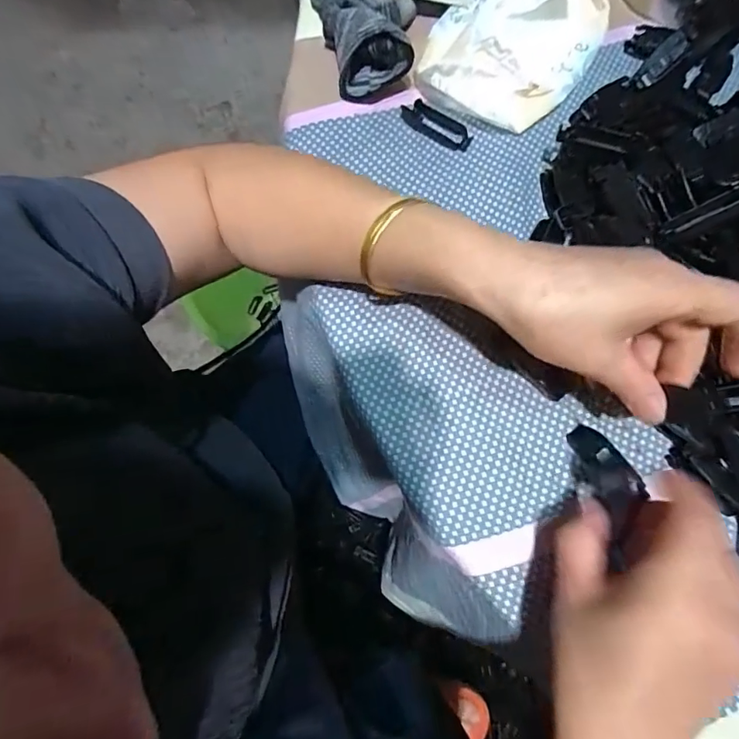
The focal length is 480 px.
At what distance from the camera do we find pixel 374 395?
1.008ft

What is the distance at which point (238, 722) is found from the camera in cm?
29.0

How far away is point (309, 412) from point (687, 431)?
33.3 centimetres

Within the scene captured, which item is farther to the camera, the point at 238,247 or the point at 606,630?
the point at 238,247

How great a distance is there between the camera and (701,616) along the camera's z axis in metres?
0.191

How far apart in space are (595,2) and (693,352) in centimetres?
29.2

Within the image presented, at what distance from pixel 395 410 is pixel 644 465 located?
15.6 cm

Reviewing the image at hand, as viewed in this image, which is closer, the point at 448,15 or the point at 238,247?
the point at 238,247

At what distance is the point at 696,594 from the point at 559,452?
11.1 cm

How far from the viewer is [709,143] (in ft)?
0.977

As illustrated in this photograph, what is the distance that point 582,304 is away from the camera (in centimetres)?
20.6

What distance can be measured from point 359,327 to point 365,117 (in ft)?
0.552

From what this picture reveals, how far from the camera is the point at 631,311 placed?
20.6 centimetres

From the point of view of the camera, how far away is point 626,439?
11.78 inches

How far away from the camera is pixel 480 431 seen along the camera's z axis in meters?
0.300

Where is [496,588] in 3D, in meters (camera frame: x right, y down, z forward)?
(0.073, 0.126, 0.276)

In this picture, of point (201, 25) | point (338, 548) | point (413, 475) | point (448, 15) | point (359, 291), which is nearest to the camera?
point (413, 475)

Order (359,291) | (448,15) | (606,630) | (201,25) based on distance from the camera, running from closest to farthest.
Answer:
1. (606,630)
2. (359,291)
3. (448,15)
4. (201,25)

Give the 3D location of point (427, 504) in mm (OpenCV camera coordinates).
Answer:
(35, 82, 291)

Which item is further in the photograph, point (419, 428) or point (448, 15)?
point (448, 15)

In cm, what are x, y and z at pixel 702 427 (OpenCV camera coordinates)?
(19.3, 3.4, 28.0)

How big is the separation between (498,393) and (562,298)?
11.2 cm

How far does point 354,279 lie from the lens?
0.294 metres
